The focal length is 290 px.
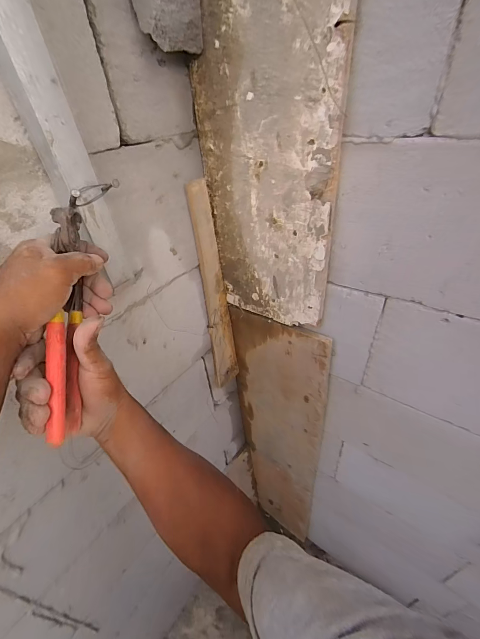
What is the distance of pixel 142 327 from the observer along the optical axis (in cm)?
48.0

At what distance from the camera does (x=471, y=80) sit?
0.264 meters

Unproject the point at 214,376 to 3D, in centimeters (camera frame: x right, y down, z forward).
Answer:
(-6.1, 13.9, 70.3)

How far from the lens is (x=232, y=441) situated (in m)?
0.923

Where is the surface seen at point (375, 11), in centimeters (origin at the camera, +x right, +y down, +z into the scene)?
(12.9, -29.2, 27.5)

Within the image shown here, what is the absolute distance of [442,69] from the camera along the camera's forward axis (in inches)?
10.67

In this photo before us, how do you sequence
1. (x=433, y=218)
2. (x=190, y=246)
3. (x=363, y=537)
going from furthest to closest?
1. (x=363, y=537)
2. (x=190, y=246)
3. (x=433, y=218)

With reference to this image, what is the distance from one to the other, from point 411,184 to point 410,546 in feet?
3.006

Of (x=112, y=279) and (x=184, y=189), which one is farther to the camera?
(x=184, y=189)

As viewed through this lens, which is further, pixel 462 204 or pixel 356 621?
pixel 462 204

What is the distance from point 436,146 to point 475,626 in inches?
46.42

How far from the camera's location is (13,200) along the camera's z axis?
295 mm

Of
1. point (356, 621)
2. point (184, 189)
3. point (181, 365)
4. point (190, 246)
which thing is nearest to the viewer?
point (356, 621)

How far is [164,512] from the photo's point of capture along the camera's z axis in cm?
29.5

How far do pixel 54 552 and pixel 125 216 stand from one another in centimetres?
56.5

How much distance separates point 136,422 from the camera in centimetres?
31.6

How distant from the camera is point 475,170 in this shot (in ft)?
0.967

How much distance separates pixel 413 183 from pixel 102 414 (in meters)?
0.427

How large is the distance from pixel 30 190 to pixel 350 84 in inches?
14.18

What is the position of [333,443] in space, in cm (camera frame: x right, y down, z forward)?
(22.7, 30.2, 71.0)

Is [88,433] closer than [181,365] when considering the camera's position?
Yes

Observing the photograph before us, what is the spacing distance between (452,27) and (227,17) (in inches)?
9.24

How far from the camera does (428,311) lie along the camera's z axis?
0.396 metres
